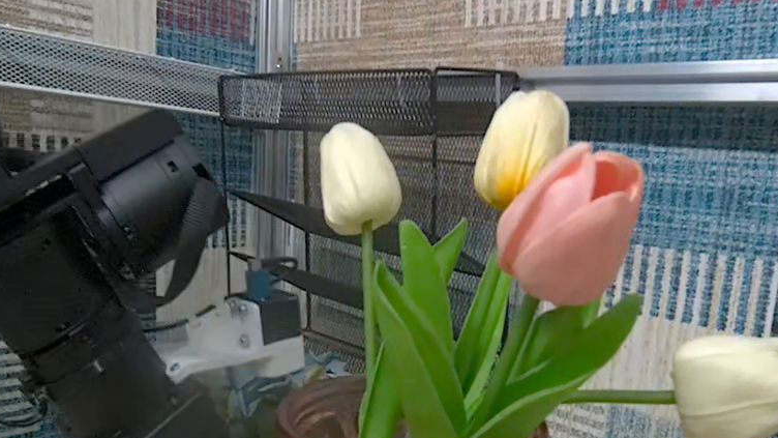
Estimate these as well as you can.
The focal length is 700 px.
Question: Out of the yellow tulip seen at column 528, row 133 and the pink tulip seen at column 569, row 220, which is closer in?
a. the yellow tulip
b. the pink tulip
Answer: b

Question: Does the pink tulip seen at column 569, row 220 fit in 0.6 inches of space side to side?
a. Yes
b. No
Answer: b

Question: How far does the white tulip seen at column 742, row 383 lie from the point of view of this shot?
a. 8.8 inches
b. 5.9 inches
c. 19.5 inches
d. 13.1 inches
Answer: a

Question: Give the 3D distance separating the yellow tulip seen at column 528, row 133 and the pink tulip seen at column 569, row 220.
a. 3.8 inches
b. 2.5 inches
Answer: a

